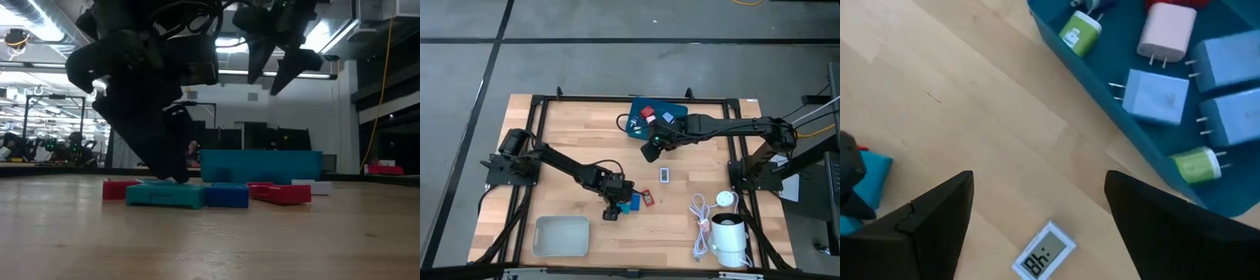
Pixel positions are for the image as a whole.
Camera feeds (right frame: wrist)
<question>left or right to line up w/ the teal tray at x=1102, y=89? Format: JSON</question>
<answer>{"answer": "right"}</answer>
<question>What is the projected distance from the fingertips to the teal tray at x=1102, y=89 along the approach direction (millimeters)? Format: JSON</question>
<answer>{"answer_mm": 126}</answer>
